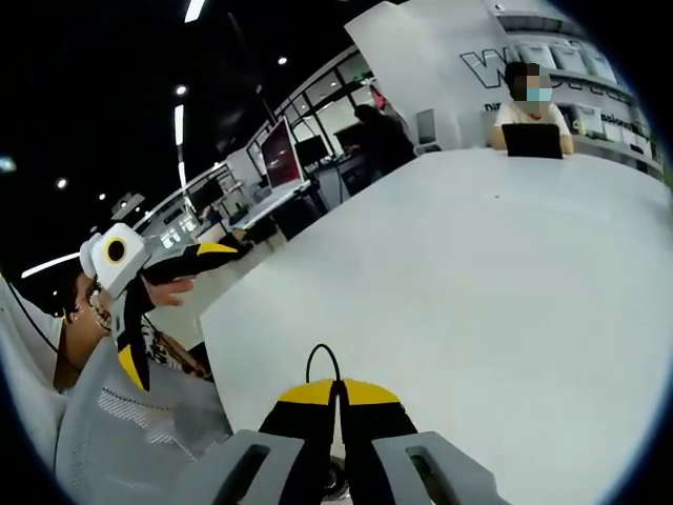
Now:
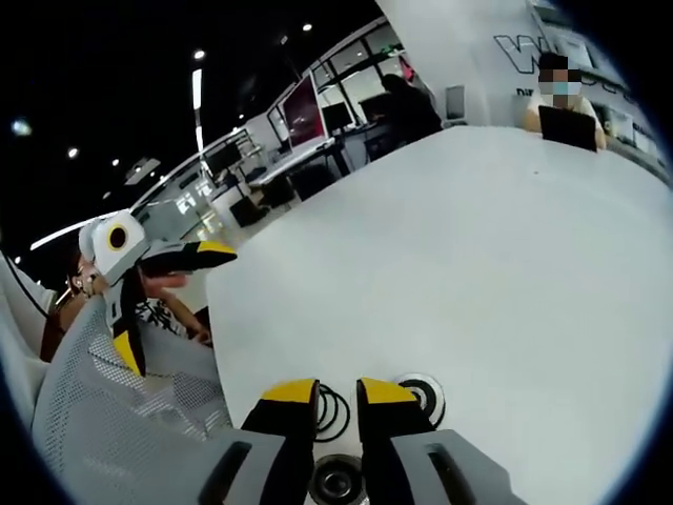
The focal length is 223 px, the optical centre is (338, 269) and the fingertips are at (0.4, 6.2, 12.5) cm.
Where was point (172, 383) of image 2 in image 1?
[173, 417]
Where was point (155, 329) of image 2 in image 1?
[152, 363]
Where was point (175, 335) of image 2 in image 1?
[171, 370]
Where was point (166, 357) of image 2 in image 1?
[166, 388]
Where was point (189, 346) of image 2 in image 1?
[188, 379]
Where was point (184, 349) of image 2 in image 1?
[183, 382]
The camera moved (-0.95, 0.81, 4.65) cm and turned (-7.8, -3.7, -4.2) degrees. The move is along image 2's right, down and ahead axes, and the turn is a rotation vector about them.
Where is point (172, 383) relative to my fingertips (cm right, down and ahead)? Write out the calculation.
Match in image 1: (173, 417)
Lens distortion: too large to triangulate
Estimated depth: about 17.0 cm
Right of the camera: about -18.2 cm
Down from the camera: about 12.6 cm
From the fingertips = (right, down, depth) - fingertips = (-18.2, 12.6, 17.0) - (0.4, 6.2, 12.5) = (-18.6, 6.4, 4.5) cm
Between the fingers? no
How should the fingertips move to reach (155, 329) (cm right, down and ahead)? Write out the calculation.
Match in image 1: (152, 363)
Lens distortion: too large to triangulate
Estimated depth: about 20.5 cm
Right of the camera: about -23.5 cm
Down from the camera: about 7.8 cm
From the fingertips = (right, down, depth) - fingertips = (-23.5, 7.8, 20.5) - (0.4, 6.2, 12.5) = (-23.9, 1.6, 8.0) cm
Between the fingers? no
